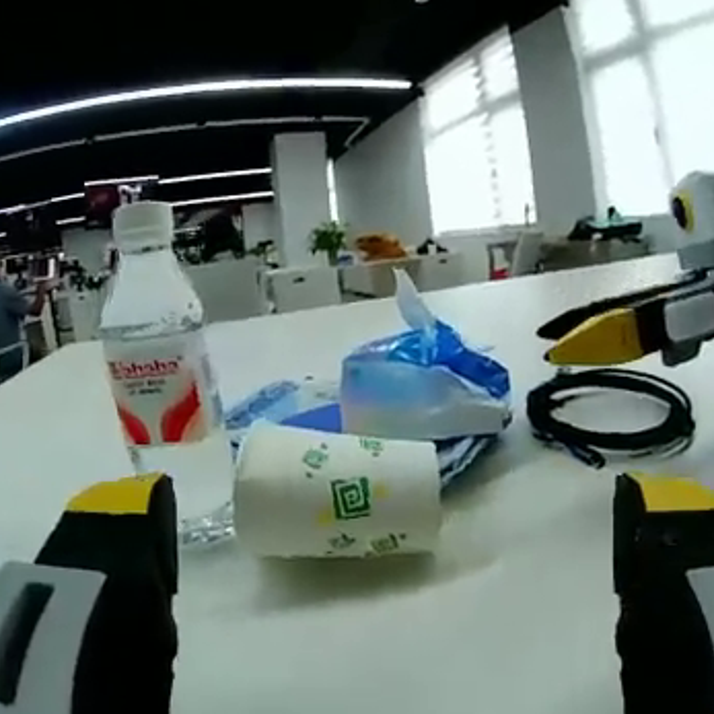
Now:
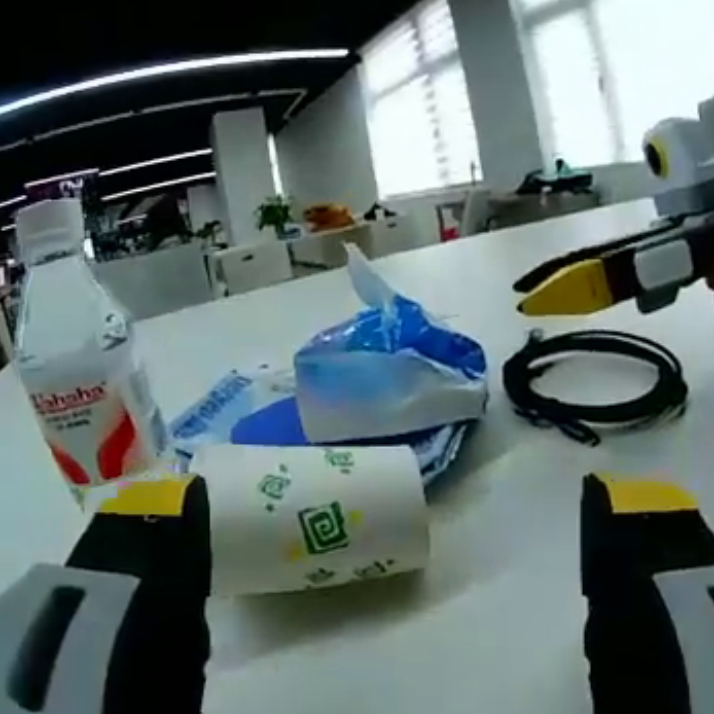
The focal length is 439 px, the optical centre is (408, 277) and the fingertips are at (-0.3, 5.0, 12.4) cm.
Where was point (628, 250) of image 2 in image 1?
[659, 300]
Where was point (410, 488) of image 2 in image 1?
[429, 477]
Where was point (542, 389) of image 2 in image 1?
[560, 416]
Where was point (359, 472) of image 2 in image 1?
[387, 456]
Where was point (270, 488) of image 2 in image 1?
[311, 460]
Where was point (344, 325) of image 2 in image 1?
[387, 340]
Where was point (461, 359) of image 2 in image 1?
[489, 379]
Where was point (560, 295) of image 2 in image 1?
[590, 344]
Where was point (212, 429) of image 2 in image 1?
[256, 423]
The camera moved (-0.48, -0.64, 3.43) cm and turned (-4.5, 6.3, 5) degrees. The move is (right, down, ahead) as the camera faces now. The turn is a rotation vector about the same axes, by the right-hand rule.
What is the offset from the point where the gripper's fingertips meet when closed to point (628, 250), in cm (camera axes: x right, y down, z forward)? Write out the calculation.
In image 1: (659, 300)
Lens distortion: too large to triangulate
Depth ≈ 23.0 cm
Right of the camera ≈ 12.7 cm
Down from the camera ≈ -1.6 cm
Offset = (right, down, depth) - fingertips = (12.7, -1.6, 23.0) - (-0.3, 5.0, 12.4) = (13.0, -6.6, 10.6) cm
Between the fingers? no
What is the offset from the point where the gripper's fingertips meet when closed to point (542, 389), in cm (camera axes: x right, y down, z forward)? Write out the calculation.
In image 1: (560, 416)
Lens distortion: too large to triangulate
Depth ≈ 30.5 cm
Right of the camera ≈ 9.9 cm
Down from the camera ≈ 8.3 cm
Offset = (right, down, depth) - fingertips = (9.9, 8.3, 30.5) - (-0.3, 5.0, 12.4) = (10.2, 3.3, 18.1) cm
Between the fingers? no
